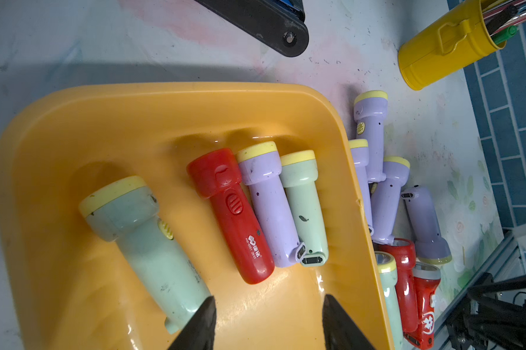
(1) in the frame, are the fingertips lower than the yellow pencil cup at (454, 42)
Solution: yes
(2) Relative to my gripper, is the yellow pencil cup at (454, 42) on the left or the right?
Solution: right
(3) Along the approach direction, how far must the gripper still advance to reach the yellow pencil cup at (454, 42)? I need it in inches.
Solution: 12.1
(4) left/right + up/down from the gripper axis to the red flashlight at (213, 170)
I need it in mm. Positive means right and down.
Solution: -48, -22
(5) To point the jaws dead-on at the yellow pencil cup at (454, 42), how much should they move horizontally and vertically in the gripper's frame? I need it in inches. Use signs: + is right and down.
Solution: 11.4, -5.4
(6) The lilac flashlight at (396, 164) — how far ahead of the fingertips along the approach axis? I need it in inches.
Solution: 8.3
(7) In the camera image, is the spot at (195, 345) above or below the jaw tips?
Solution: below
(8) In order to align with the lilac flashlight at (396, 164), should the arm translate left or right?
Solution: right
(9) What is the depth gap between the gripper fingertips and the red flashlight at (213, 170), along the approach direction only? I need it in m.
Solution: 0.096
